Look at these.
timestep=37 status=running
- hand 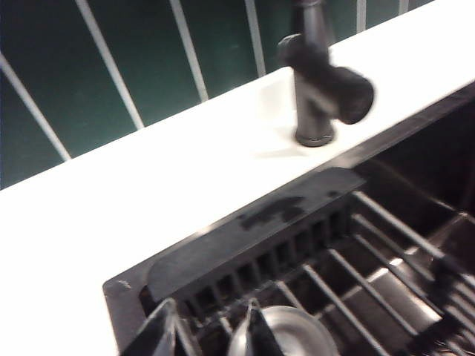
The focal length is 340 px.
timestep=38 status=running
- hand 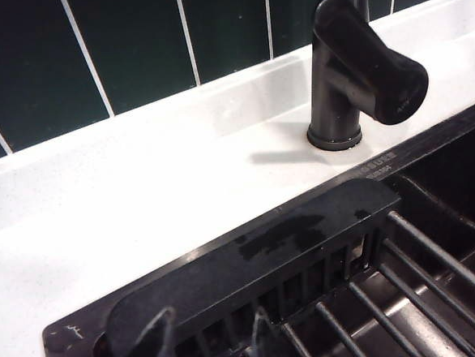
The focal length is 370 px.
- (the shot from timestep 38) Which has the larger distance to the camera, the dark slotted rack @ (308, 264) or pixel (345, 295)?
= pixel (345, 295)
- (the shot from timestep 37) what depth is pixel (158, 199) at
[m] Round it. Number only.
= 0.36
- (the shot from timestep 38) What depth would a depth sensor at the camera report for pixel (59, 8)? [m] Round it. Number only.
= 0.25
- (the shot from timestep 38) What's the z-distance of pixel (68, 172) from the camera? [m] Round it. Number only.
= 0.30
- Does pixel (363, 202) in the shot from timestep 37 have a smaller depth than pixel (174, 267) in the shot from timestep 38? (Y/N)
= N
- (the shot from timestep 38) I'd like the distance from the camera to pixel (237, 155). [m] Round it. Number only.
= 0.34
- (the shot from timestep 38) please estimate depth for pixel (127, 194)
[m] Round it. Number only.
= 0.32
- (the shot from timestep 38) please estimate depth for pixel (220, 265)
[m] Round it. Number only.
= 0.24
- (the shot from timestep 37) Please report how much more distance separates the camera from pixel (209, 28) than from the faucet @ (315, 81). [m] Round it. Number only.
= 0.06
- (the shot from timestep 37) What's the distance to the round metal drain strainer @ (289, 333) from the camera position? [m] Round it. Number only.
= 0.28
